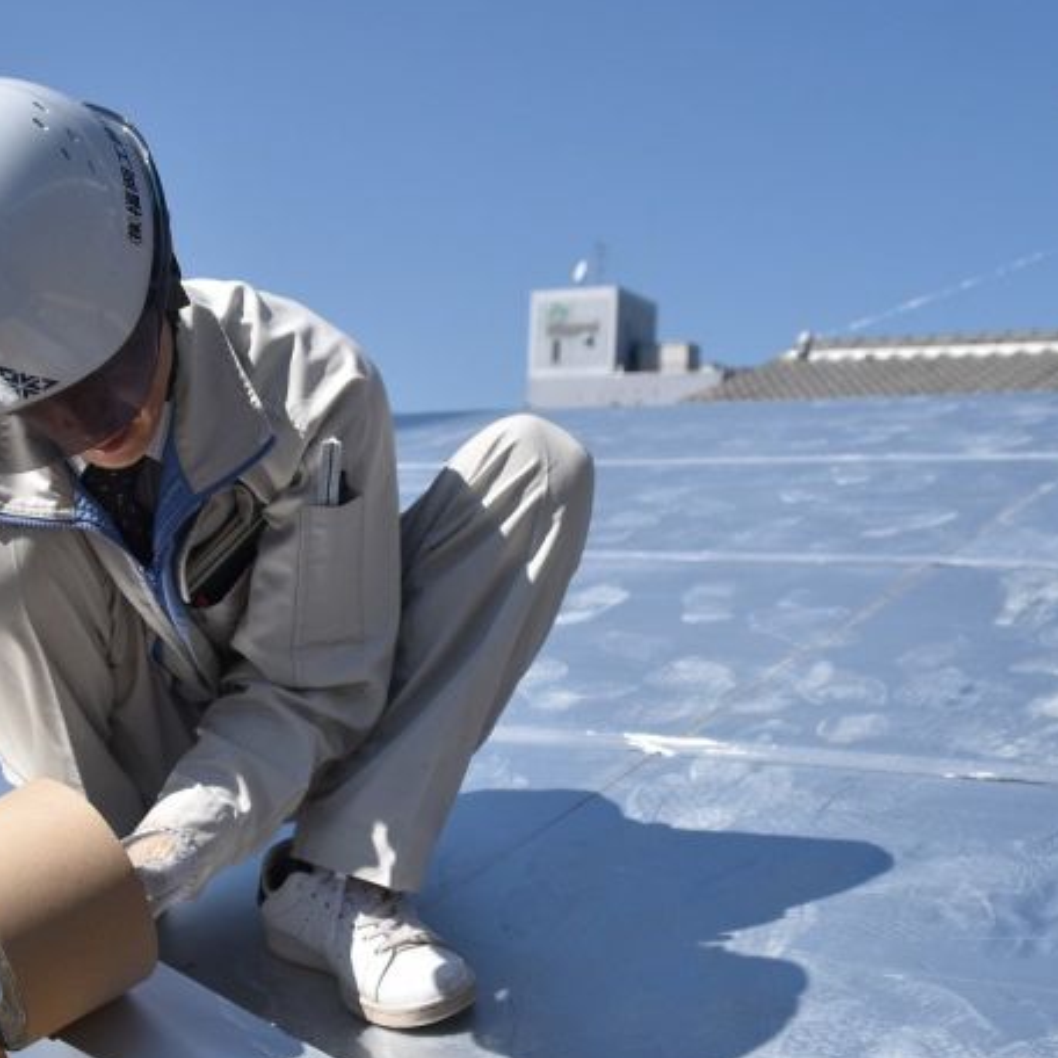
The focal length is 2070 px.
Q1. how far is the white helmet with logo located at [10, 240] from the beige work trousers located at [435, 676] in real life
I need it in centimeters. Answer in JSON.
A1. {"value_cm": 57.4}

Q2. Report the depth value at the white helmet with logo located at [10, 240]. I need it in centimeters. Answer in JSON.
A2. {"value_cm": 155.7}

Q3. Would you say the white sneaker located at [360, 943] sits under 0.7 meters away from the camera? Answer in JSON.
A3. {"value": false}

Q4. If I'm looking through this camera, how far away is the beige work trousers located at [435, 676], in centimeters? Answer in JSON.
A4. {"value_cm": 190.7}

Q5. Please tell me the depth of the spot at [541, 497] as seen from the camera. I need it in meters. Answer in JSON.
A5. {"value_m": 1.899}

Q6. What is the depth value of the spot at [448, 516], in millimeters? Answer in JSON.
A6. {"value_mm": 1936}

